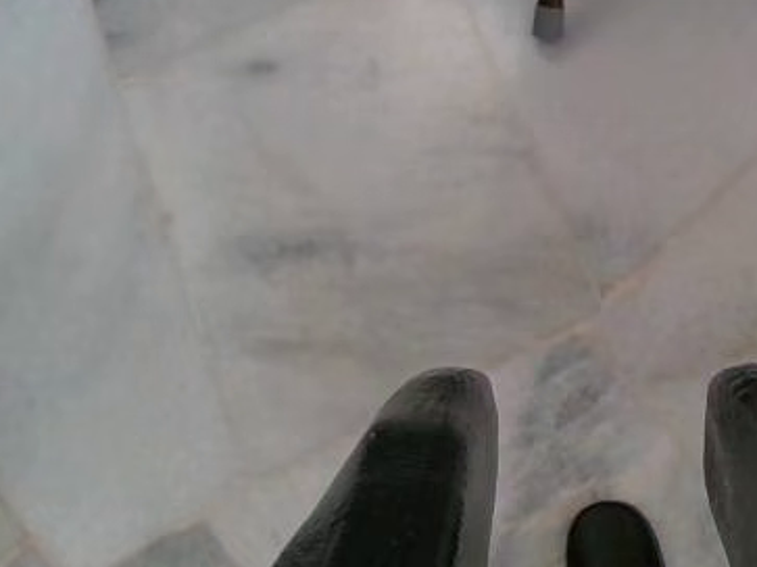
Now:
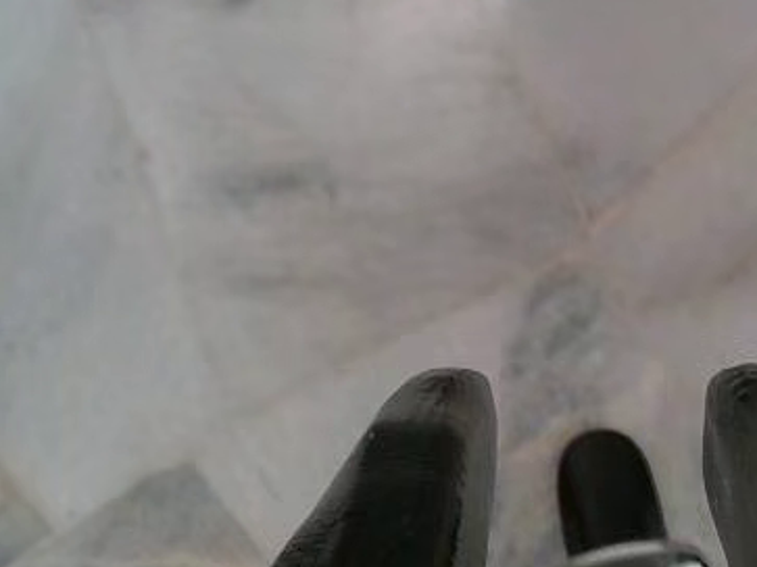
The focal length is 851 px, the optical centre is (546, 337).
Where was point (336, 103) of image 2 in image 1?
[356, 172]
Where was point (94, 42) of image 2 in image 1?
[122, 106]
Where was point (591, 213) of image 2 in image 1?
[603, 286]
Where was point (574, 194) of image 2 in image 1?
[587, 268]
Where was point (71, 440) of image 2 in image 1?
[88, 497]
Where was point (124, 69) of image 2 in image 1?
[150, 134]
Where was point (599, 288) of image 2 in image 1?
[610, 361]
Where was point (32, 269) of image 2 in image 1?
[54, 327]
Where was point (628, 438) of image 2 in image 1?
[637, 511]
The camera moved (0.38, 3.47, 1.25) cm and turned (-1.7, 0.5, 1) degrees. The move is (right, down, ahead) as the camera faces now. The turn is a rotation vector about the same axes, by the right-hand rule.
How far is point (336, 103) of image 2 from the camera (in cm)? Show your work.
Same point in image 1: (356, 172)
Lens distortion: small
Corrected for the turn = (356, 172) rotated by (1.7, -0.5, -1) degrees = (344, 149)
Shift in y = 149 - 103 = 46 px
Pixels from centre = 149 - 337 = -188 px
Depth = (focal length * move down - pixels from centre * move ahead) / shift = (851 * 3.47 - (-188) * 1.25) / 46 = (2952.97 - (-235)) / 46 = 3187.97 / 46 = 69.3 cm
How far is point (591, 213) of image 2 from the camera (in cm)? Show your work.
Same point in image 1: (603, 286)
Lens distortion: small
Corrected for the turn = (603, 286) rotated by (1.7, -0.5, -1) degrees = (595, 260)
Shift in y = 260 - 213 = 47 px
Pixels from centre = 260 - 337 = -77 px
Depth = (focal length * move down - pixels from centre * move ahead) / shift = (851 * 3.47 - (-77) * 1.25) / 47 = (2952.97 - (-96.25)) / 47 = 3049.22 / 47 = 64.9 cm
